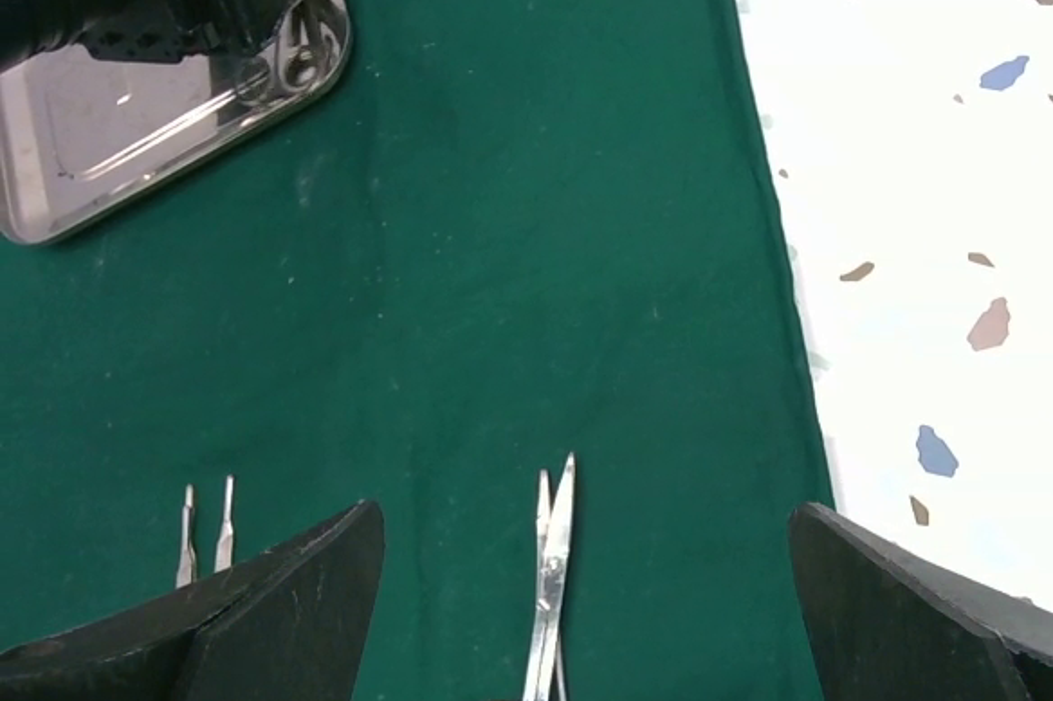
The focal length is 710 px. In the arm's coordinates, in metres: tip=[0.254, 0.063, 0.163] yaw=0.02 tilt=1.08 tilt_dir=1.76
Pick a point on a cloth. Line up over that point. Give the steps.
Cloth: at (502, 262)
Spot straight below the gripper: (699, 542)
Offset right in the picture ~ -0.086 m
Offset up in the picture ~ 0.130 m
Picture right, in the arm's axes = (cos(yaw), sin(yaw)) = (cos(0.02), sin(0.02)) = (1.000, 0.020)
Picture up, in the arm's axes = (-sin(yaw), cos(yaw)) = (-0.020, 1.000)
Move = offset right * picture right + offset up * picture up = -0.086 * (1.000, 0.020) + 0.130 * (-0.020, 1.000) = (-0.089, 0.128) m
New position = tip + move = (0.254, 0.063) + (-0.089, 0.128) = (0.165, 0.191) m
Length of the move = sqrt((-0.089)**2 + 0.128**2) = 0.156 m
Already lined up (within 0.02 m)? 0.156 >= 0.02, so no
